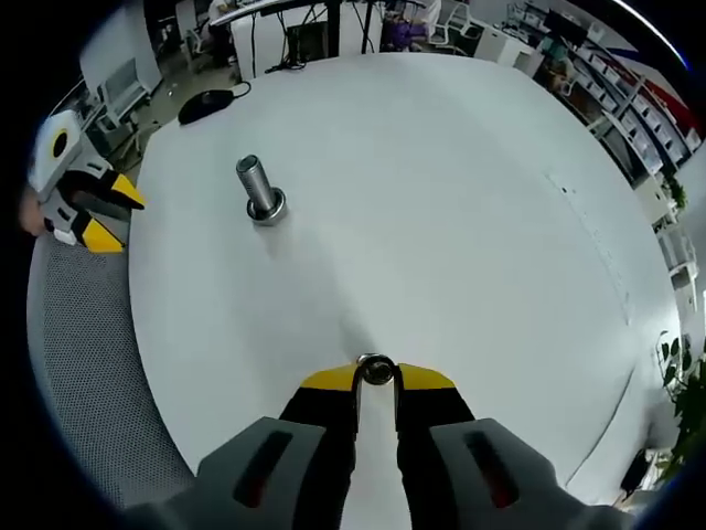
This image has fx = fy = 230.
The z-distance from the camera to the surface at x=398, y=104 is 28.4 centimetres.
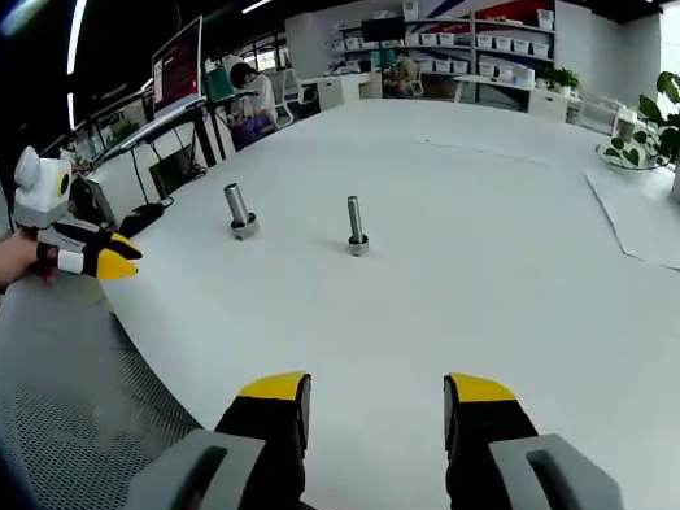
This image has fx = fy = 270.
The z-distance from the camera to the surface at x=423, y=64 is 413.7 centimetres.
